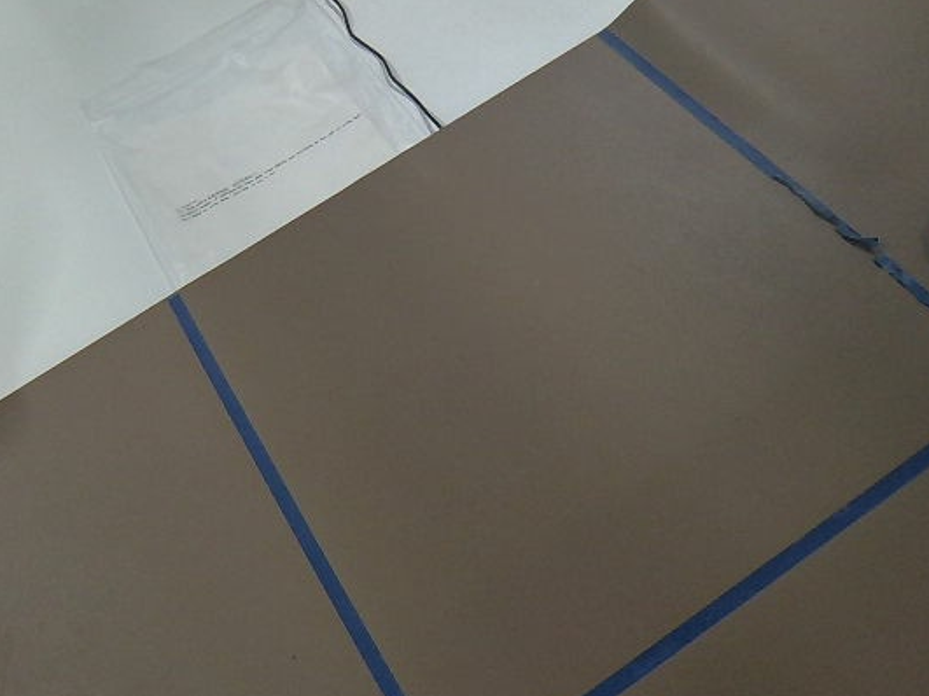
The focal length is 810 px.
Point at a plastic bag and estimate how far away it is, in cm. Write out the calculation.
Position in the image: (268, 114)
Edge pixels: (127, 198), (366, 53)
Size in the image = sqrt((366 - 127)**2 + (198 - 53)**2) = 280 px
Physical size ~ 28.7 cm
Depth = focal length * physical size / size in the image = 810 * 28.7 / 280 = 83.0 cm
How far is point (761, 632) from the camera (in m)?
0.436
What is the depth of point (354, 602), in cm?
48.3
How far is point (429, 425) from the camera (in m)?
0.526
